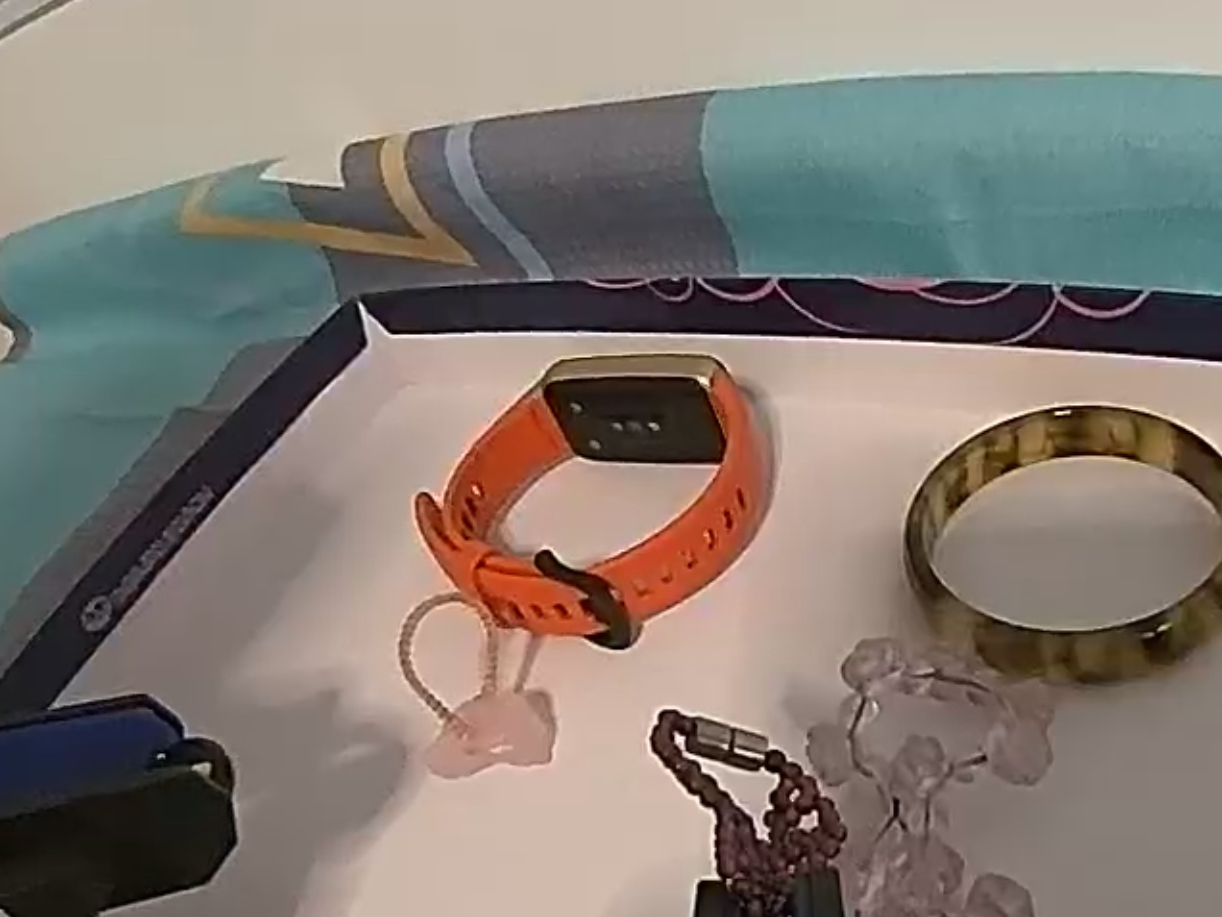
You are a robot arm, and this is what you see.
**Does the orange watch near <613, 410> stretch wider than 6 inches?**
no

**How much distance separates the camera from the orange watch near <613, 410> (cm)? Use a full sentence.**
The orange watch near <613, 410> sits 24.3 centimetres from the camera.

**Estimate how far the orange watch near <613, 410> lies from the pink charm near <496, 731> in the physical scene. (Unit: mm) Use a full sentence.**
The real-world distance between the pink charm near <496, 731> and the orange watch near <613, 410> is approximately 76 millimetres.

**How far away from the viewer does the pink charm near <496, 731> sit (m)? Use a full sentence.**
The camera is separated from the pink charm near <496, 731> by 0.205 metres.

